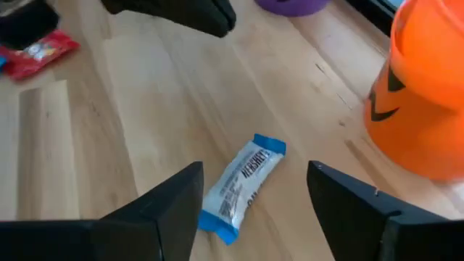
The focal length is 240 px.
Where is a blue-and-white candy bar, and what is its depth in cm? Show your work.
Location: (243, 184)
Edges: (212, 231), (267, 136)
Size in pixels = √((267 − 212)² + (231 − 136)²) = 110 px
Physical size ≈ 8.6 cm
Depth = focal length × physical size / size in pixels = 240 × 8.6 / 110 = 18.8 cm
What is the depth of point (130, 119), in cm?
22.2
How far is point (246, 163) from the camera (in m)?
0.19
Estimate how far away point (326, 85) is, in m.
0.24
